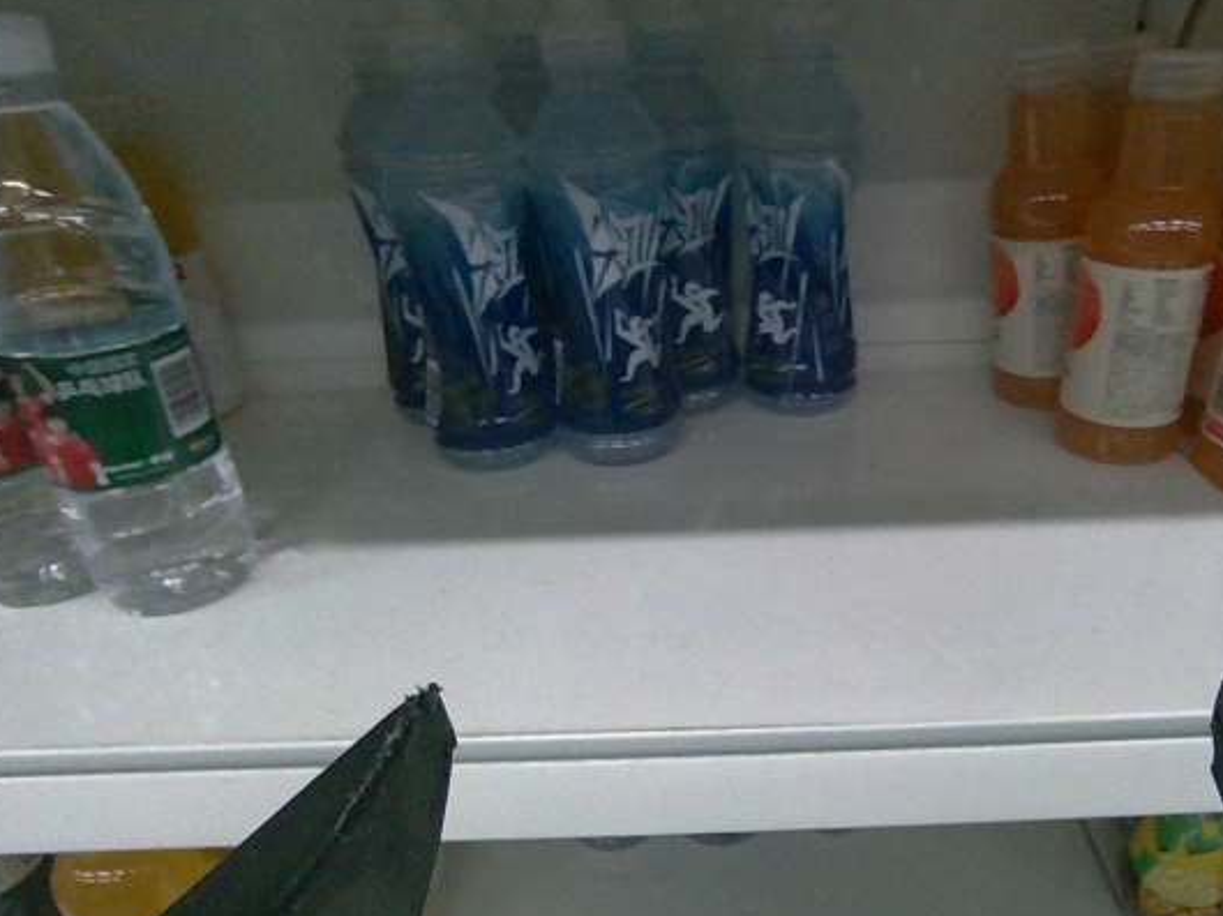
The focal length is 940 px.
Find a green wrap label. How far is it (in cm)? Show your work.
Pixel: (111, 361)
Endpoints: (107, 350), (135, 486)
Size in pixels = √((135 - 107)² + (486 - 350)²) = 139 px
True size ≈ 5.2 cm
Depth = focal length · true size / size in pixels = 940 · 5.2 / 139 = 35.2 cm
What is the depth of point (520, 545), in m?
0.43
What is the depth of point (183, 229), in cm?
51.9
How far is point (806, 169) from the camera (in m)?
0.47
